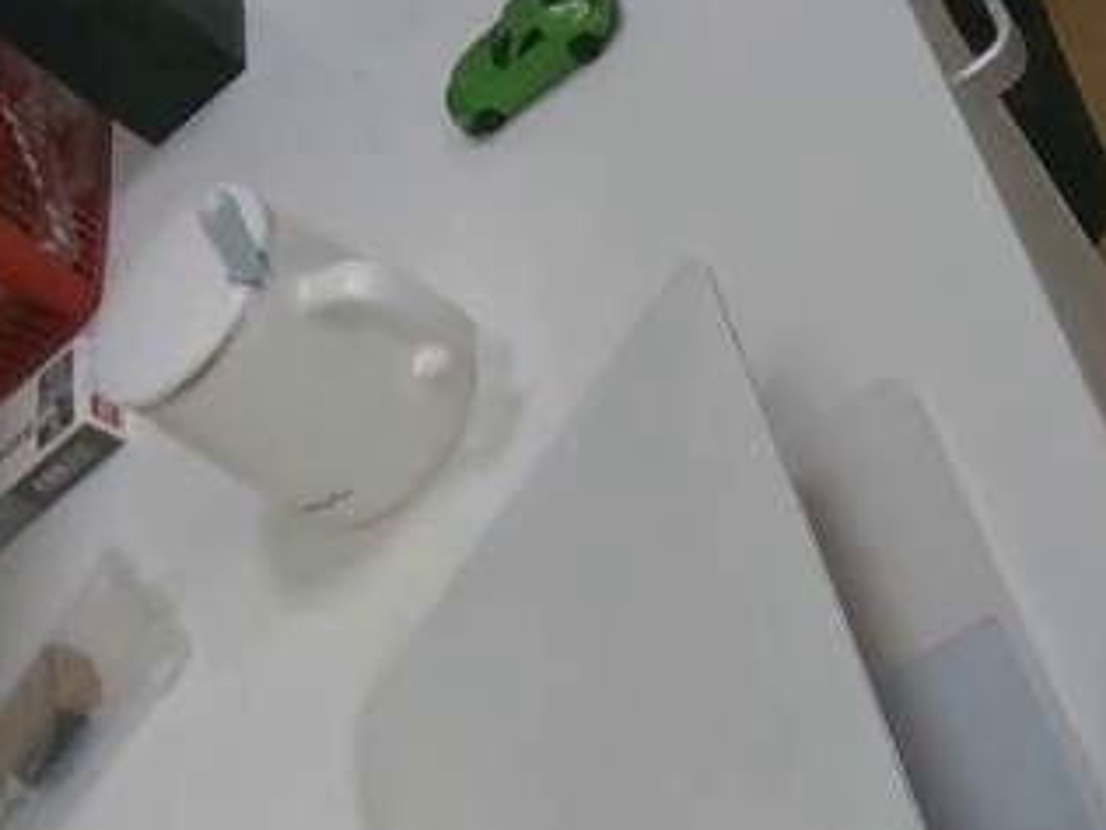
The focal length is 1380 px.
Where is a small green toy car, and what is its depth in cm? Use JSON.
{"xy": [554, 26], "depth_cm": 52.0}
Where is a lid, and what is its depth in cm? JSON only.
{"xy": [173, 306], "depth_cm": 44.2}
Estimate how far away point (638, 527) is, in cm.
37.5
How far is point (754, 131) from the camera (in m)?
0.463
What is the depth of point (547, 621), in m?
0.395
